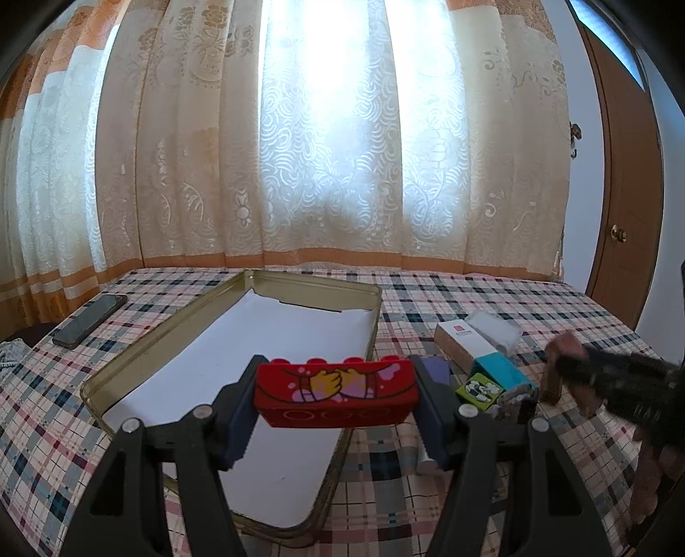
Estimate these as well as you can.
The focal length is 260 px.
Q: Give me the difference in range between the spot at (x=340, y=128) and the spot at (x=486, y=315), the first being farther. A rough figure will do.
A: 10 centimeters.
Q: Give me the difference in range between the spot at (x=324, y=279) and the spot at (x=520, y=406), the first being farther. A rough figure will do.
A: 21 centimeters.
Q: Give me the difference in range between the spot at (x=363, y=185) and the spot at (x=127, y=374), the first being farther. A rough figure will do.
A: 28 centimeters.
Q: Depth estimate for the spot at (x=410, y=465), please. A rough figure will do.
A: 15 centimeters.
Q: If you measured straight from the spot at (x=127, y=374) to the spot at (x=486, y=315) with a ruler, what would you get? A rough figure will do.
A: 42 centimeters.
